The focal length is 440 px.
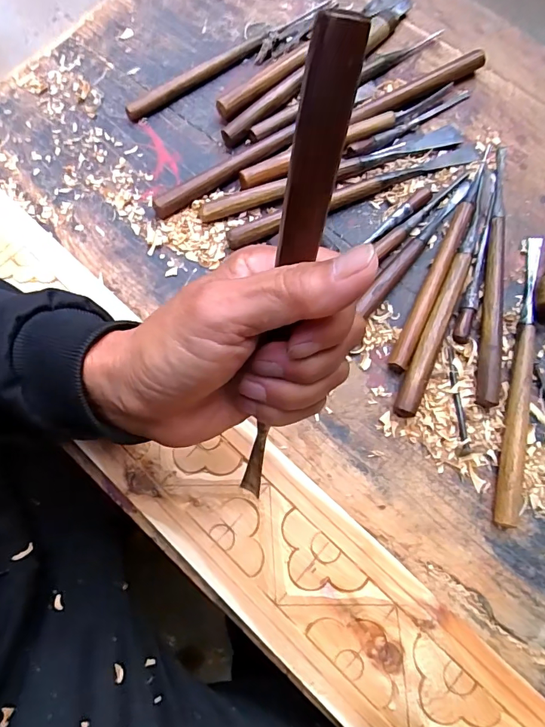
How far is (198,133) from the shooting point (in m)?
0.441

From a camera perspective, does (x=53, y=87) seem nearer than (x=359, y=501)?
No

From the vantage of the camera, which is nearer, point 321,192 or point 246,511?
point 321,192

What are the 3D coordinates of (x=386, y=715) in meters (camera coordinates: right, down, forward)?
(0.071, 0.220, 0.274)

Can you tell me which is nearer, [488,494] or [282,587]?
[282,587]

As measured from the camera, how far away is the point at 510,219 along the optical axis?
1.317ft

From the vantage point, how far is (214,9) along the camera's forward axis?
482 mm

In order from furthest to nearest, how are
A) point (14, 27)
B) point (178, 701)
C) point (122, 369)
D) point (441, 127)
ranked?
point (14, 27), point (441, 127), point (178, 701), point (122, 369)

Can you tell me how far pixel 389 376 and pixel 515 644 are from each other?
208mm

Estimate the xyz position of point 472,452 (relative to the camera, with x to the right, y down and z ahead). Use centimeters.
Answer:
(15.6, 7.0, 34.3)

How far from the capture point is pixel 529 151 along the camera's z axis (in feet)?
1.387

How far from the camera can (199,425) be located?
8.77 inches

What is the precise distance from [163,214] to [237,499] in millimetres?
262

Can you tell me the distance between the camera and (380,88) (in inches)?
17.25

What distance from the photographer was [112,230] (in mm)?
404

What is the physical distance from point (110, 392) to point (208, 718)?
10.36 inches

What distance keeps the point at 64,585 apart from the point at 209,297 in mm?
347

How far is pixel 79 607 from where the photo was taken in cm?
37.8

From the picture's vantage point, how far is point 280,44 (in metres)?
0.454

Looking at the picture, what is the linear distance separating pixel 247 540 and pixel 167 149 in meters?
0.367

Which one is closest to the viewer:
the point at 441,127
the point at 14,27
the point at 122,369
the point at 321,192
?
the point at 321,192

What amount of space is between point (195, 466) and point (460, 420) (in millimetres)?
210

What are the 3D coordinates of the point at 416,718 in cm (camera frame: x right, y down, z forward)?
(8.9, 22.0, 27.1)
